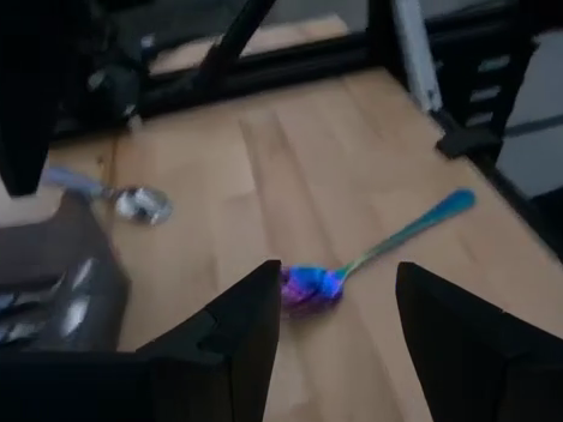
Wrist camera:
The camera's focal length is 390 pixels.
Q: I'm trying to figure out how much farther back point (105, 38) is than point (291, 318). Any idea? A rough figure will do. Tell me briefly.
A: The depth gap between point (291, 318) and the farther point (105, 38) is 244 millimetres.
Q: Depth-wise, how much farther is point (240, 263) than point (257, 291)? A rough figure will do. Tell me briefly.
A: Seen from the camera, point (240, 263) lies further off than point (257, 291) by about 220 millimetres.
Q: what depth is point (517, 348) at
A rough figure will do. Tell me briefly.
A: Point (517, 348) lies at roughly 58 millimetres from the camera.
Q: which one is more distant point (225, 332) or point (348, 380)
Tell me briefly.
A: Of the two, point (225, 332) and point (348, 380), the farther is point (348, 380).
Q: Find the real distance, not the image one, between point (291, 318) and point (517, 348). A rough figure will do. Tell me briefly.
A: In the real scene, point (291, 318) and point (517, 348) are separated by 215 millimetres, point to point.
